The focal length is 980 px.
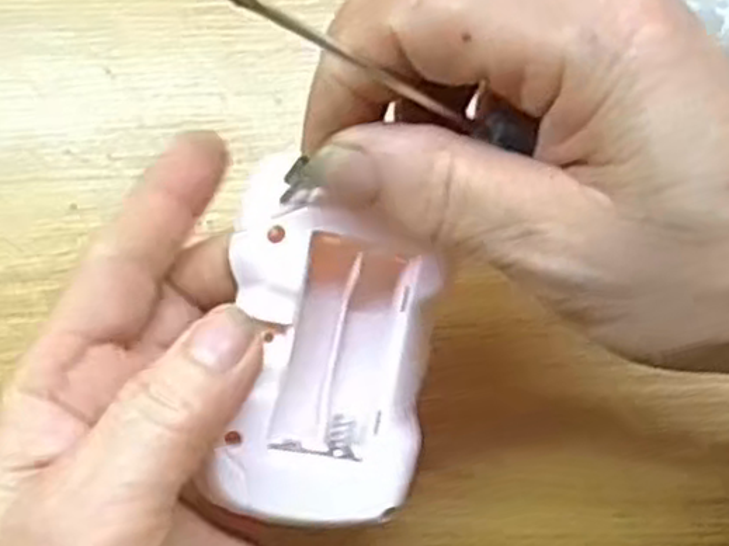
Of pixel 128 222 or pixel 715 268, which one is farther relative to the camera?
pixel 128 222

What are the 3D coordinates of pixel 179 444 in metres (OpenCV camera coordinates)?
(-0.038, 0.035, 0.202)

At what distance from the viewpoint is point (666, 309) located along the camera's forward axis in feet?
0.601

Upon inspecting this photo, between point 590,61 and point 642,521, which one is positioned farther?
point 642,521

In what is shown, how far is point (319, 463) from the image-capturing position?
230 millimetres

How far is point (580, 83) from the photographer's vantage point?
17.7cm

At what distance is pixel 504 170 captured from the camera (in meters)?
0.193

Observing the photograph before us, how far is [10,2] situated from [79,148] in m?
0.055

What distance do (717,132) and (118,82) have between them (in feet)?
0.646

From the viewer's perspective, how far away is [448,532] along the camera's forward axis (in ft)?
0.930

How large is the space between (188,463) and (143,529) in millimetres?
16

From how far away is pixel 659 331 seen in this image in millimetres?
186

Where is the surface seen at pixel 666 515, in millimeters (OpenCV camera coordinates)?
(86, 70, 281)

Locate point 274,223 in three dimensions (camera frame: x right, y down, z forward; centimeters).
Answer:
(-2.0, -1.1, 22.0)

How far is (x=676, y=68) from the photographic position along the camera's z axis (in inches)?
6.90

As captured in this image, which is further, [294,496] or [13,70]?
[13,70]

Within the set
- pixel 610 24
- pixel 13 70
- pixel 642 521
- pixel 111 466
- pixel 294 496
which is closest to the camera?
pixel 610 24

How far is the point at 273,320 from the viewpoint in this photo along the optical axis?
22.3 cm

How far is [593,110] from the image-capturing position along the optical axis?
7.01 inches

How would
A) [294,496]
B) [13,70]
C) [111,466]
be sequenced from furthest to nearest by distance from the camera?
[13,70] → [294,496] → [111,466]

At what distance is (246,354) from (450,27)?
0.083 m

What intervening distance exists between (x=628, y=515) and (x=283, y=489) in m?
0.111

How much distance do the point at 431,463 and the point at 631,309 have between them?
4.61 inches
